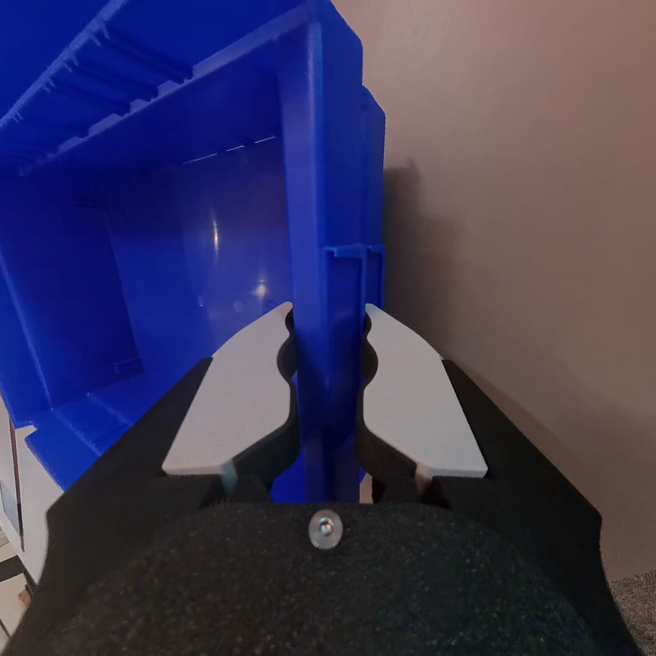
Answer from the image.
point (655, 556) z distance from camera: 0.157 metres.
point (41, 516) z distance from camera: 0.659 metres.
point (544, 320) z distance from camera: 0.154 metres.
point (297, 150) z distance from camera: 0.088 metres.
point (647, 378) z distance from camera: 0.140 metres.
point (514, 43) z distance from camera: 0.132 metres.
